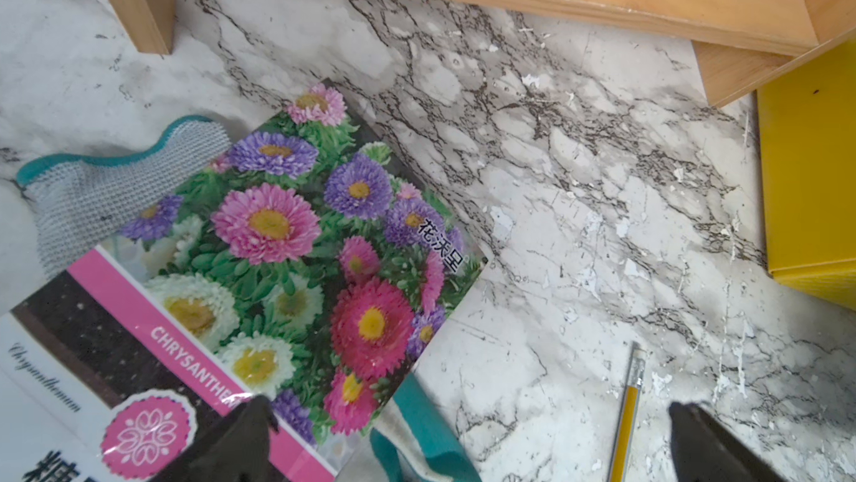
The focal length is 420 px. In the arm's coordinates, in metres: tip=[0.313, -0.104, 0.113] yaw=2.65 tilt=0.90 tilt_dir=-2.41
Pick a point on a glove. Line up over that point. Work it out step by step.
Glove: pixel (108, 186)
Where the gripper would land: (384, 393)
Offset right in the picture: about -0.104 m
Offset up in the picture: about 0.065 m
Picture right, in the arm's axes = (cos(yaw), sin(yaw)) = (cos(2.65), sin(2.65)) = (-0.882, 0.472)
Picture up, in the arm's axes = (-sin(yaw), cos(yaw)) = (-0.472, -0.882)
Move = offset right * picture right + offset up * picture up = -0.104 * (-0.882, 0.472) + 0.065 * (-0.472, -0.882) = (0.061, -0.106) m
Target = tip + move = (0.313, -0.104) + (0.061, -0.106) = (0.374, -0.210) m
Length of the move = sqrt(0.061^2 + (-0.106)^2) = 0.122 m
Already lined up (within 0.02 m)? 0.122 >= 0.02, so no
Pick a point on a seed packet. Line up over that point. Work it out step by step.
Seed packet: pixel (250, 257)
Where the gripper would land: (384, 393)
Offset right in the picture: about -0.056 m
Offset up in the picture: about 0.045 m
Picture right, in the arm's axes = (cos(yaw), sin(yaw)) = (cos(2.65), sin(2.65)) = (-0.882, 0.472)
Picture up, in the arm's axes = (-sin(yaw), cos(yaw)) = (-0.472, -0.882)
Move = offset right * picture right + offset up * picture up = -0.056 * (-0.882, 0.472) + 0.045 * (-0.472, -0.882) = (0.028, -0.066) m
Target = tip + move = (0.313, -0.104) + (0.028, -0.066) = (0.341, -0.170) m
Length of the move = sqrt(0.028^2 + (-0.066)^2) = 0.072 m
Already lined up (within 0.02 m)? 0.072 >= 0.02, so no
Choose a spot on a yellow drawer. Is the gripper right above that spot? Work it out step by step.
Yellow drawer: pixel (826, 186)
Where the gripper would land: (384, 393)
Offset right in the picture: about 0.260 m
Offset up in the picture: about 0.104 m
Picture right, in the arm's axes = (cos(yaw), sin(yaw)) = (cos(2.65), sin(2.65)) = (-0.882, 0.472)
Picture up, in the arm's axes = (-sin(yaw), cos(yaw)) = (-0.472, -0.882)
Move = offset right * picture right + offset up * picture up = 0.260 * (-0.882, 0.472) + 0.104 * (-0.472, -0.882) = (-0.278, 0.031) m
Target = tip + move = (0.313, -0.104) + (-0.278, 0.031) = (0.035, -0.073) m
Length of the move = sqrt((-0.278)^2 + 0.031^2) = 0.280 m
Lined up (within 0.02 m)? 0.280 >= 0.02, so no
